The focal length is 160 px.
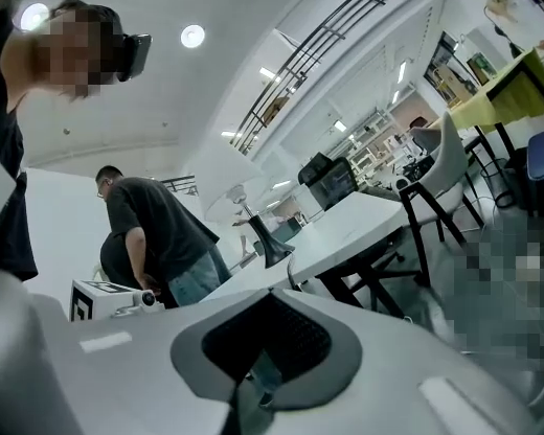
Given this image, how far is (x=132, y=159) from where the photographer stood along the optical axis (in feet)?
12.285

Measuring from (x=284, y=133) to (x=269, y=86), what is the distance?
129.5 centimetres

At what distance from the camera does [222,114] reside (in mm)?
4315

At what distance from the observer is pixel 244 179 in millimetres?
347

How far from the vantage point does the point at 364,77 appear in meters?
2.336

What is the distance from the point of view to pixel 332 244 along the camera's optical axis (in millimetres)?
221

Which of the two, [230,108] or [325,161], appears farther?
[230,108]

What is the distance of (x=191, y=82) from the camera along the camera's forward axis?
303.6cm

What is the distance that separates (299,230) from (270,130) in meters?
3.165

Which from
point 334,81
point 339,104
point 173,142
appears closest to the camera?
point 334,81

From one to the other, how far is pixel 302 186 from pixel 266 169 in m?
3.317

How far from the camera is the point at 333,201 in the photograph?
4.141ft

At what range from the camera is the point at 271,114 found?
3.351 meters

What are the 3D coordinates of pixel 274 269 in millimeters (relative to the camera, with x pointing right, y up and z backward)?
(5, -112, -332)

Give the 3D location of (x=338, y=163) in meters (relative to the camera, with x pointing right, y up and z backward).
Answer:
(0.517, 0.418, -1.131)

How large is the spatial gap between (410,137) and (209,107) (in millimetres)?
5085

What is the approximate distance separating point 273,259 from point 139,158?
5.808 m

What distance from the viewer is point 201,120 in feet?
14.090

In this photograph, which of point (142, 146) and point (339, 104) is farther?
point (142, 146)

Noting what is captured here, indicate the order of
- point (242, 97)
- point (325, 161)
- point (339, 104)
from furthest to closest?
point (242, 97), point (339, 104), point (325, 161)

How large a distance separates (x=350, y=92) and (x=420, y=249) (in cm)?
372.6

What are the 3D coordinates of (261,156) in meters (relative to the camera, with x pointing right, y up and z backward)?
(-0.273, 1.496, -3.690)

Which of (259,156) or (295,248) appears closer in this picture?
(295,248)
